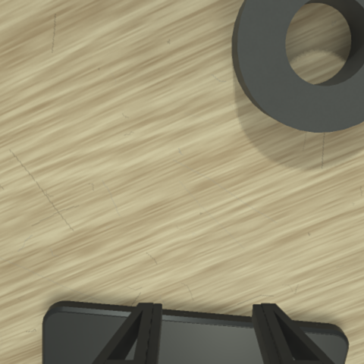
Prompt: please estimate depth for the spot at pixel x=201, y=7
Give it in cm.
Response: 15.5 cm

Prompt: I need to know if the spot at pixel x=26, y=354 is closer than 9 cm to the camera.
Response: no

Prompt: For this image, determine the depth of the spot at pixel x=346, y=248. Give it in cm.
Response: 18.3 cm

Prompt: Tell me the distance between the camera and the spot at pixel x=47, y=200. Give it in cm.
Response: 17.8 cm

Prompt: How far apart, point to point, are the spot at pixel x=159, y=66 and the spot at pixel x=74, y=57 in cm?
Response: 3.5 cm

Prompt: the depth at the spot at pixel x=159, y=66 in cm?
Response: 16.1 cm

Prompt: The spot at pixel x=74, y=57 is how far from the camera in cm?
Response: 16.0 cm

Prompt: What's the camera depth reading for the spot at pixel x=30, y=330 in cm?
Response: 19.7 cm

